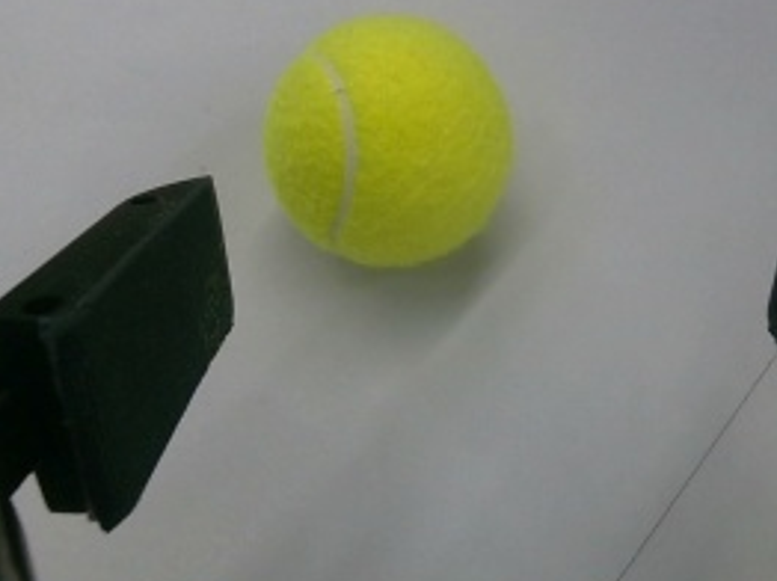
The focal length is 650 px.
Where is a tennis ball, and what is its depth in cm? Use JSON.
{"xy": [387, 123], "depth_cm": 14.6}
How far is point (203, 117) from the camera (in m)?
0.213
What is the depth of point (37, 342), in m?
0.063
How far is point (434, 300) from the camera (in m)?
0.192
